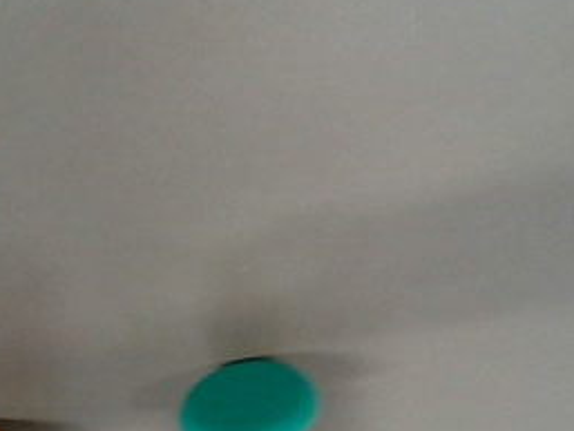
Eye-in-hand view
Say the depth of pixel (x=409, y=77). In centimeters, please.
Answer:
About 22.1 cm
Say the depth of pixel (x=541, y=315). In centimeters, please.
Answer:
About 25.3 cm
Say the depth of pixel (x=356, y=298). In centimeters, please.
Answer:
About 24.7 cm
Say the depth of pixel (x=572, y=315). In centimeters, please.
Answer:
About 25.3 cm
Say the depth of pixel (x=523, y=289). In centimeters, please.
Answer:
About 24.9 cm
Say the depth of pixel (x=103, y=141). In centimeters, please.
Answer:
About 22.3 cm
